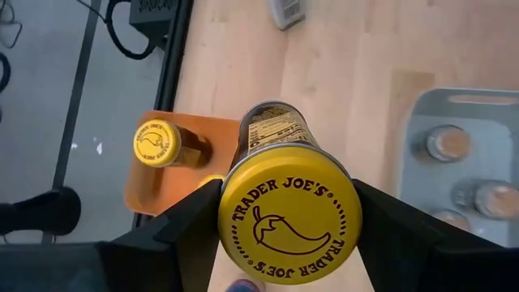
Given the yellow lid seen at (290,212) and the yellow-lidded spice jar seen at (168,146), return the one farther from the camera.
I'd go with the yellow-lidded spice jar.
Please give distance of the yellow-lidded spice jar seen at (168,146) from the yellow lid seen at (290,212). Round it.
Best guess: 21 centimetres.
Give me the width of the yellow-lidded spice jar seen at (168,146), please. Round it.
The yellow-lidded spice jar seen at (168,146): about 4 centimetres.
